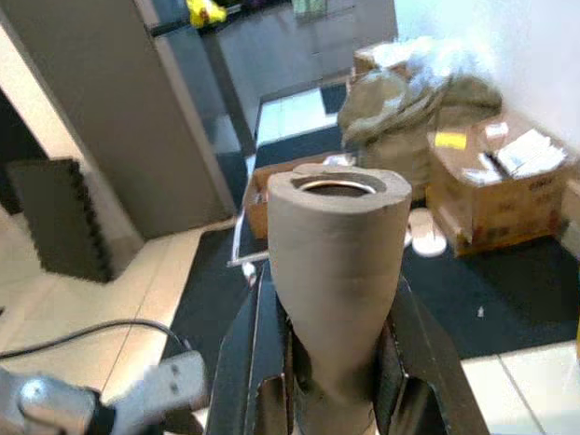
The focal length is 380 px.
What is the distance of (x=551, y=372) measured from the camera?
2.860ft

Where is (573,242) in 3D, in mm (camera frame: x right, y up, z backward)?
(818, -73, -1081)

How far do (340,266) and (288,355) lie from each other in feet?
0.068

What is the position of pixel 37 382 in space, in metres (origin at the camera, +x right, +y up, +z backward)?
(-0.188, -0.123, -0.285)

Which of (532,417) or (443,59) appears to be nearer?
(532,417)

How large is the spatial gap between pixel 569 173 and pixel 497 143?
9.27 inches

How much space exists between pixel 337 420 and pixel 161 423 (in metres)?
0.318

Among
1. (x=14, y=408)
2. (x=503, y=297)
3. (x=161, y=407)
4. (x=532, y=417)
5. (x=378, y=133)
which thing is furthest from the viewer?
(x=378, y=133)

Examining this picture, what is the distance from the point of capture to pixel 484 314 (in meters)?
1.017

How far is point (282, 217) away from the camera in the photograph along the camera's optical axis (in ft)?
0.209

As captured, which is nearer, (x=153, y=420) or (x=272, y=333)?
(x=272, y=333)

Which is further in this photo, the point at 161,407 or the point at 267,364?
the point at 161,407

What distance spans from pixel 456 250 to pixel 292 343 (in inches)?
49.45

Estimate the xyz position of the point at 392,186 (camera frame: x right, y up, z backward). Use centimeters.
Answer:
(1.8, 0.6, -6.7)

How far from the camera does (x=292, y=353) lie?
2.97 inches

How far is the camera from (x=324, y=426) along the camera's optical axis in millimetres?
82

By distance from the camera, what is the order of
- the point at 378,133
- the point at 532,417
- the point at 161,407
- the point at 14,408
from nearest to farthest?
the point at 14,408, the point at 161,407, the point at 532,417, the point at 378,133

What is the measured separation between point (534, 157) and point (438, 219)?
0.354m

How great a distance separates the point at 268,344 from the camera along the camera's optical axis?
68mm

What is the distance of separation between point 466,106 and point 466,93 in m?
0.044

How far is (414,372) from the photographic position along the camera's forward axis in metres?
0.063

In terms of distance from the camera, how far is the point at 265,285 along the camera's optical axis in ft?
0.261

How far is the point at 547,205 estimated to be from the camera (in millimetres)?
1044
